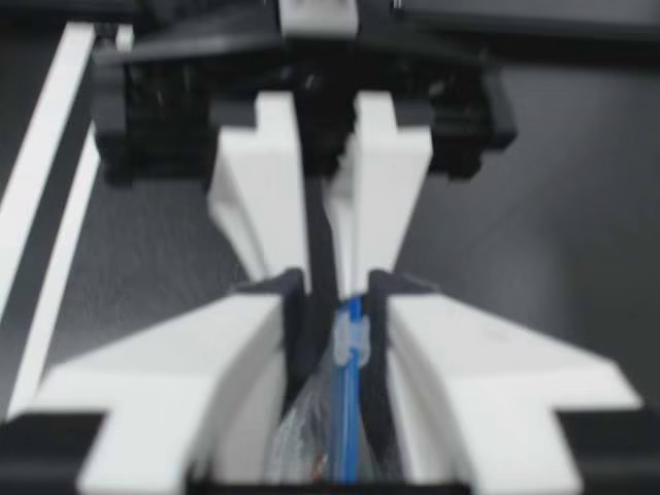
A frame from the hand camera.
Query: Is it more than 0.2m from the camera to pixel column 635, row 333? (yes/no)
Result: Yes
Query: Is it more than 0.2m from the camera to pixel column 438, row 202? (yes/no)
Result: Yes
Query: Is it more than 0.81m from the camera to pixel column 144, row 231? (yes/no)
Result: No
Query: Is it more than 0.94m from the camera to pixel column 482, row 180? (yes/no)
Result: No
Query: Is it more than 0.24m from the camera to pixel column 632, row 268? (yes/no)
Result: Yes
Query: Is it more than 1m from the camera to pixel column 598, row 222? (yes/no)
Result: No
